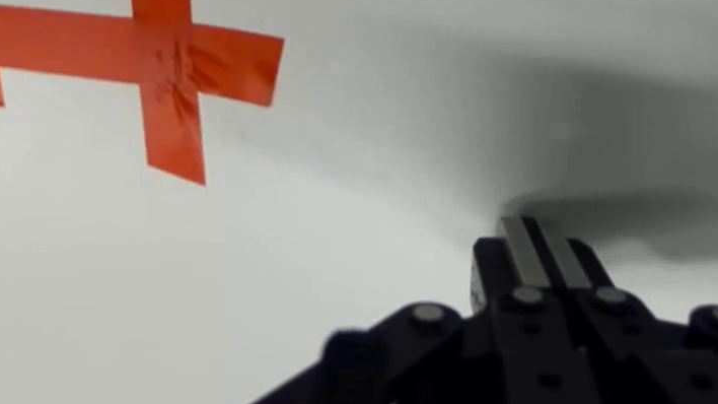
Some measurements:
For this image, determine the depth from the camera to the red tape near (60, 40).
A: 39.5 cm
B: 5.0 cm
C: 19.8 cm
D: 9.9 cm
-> C
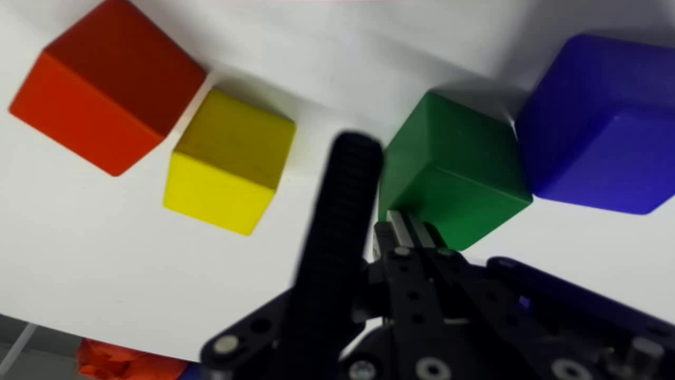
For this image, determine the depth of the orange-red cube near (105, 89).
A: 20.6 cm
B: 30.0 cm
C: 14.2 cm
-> C
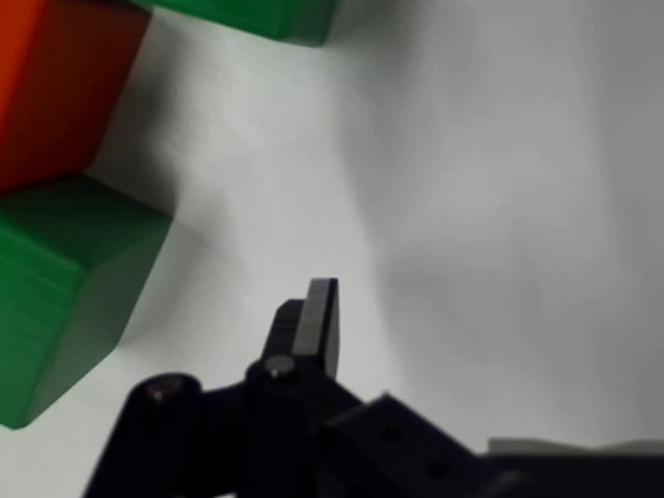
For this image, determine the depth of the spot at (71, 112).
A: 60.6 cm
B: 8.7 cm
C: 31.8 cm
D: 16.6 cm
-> D
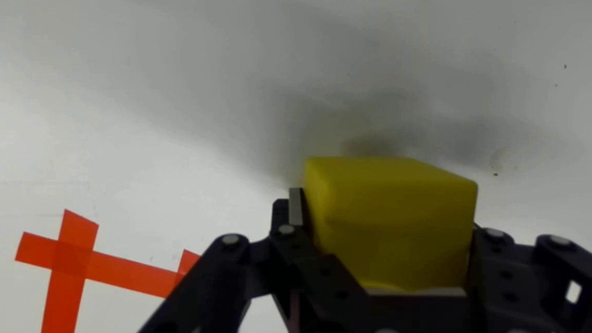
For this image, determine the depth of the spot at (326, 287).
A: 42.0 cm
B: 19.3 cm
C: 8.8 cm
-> C
